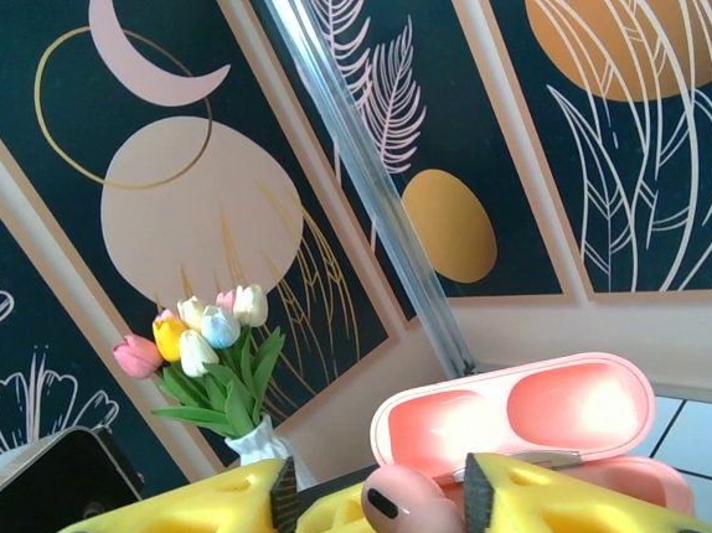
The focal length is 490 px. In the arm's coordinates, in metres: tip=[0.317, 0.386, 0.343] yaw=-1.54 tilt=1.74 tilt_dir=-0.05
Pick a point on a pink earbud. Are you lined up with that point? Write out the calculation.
Pink earbud: at (408, 511)
Spot straight below the gripper: (396, 509)
Offset right in the image: about 0.002 m
Offset up in the image: about 0.000 m
Image right, in the arm's axes = (cos(yaw), sin(yaw)) = (cos(-1.54), sin(-1.54)) = (0.031, -1.000)
Image up, in the arm's axes = (-sin(yaw), cos(yaw)) = (1.000, 0.031)
Move = offset right * image right + offset up * image up = 0.002 * (0.031, -1.000) + 0.000 * (1.000, 0.031) = (0.000, -0.002) m
New position = tip + move = (0.317, 0.386) + (0.000, -0.002) = (0.317, 0.384) m
Length of the move = sqrt(0.000^2 + (-0.002)^2) = 0.002 m
Lined up (within 0.02 m)? 0.002 < 0.02, so yes
